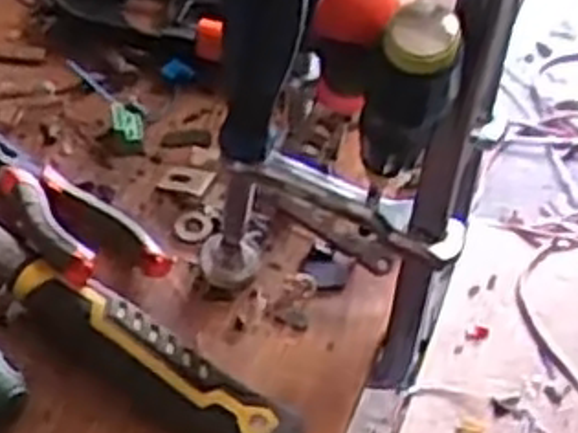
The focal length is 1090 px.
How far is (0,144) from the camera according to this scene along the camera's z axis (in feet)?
1.857

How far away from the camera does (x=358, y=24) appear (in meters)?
0.386

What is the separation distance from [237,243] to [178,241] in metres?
0.041

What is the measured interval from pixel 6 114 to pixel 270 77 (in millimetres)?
202

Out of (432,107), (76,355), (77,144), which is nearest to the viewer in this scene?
(432,107)

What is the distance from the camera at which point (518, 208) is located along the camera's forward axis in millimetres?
1430

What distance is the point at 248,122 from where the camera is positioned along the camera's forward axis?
48.0cm

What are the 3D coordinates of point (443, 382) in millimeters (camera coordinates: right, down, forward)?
(172, 187, 1242)

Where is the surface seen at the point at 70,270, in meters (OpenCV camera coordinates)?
(-0.101, 0.025, 0.495)

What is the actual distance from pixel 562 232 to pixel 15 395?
3.444 ft

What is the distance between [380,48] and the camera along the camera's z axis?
368 mm

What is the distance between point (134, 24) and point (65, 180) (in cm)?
13.2

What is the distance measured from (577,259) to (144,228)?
92.5 centimetres

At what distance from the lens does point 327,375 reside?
50.7 cm

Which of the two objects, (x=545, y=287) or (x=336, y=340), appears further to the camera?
(x=545, y=287)

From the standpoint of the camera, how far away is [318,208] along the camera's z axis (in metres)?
0.486

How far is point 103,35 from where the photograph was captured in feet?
2.028

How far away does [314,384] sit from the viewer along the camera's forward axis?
504 mm

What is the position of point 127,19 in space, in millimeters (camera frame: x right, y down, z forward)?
(-95, -116, 636)

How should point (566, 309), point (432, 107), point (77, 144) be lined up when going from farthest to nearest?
point (566, 309), point (77, 144), point (432, 107)

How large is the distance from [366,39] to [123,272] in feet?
0.648

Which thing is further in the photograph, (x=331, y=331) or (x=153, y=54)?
(x=153, y=54)

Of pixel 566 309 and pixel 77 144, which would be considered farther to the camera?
pixel 566 309
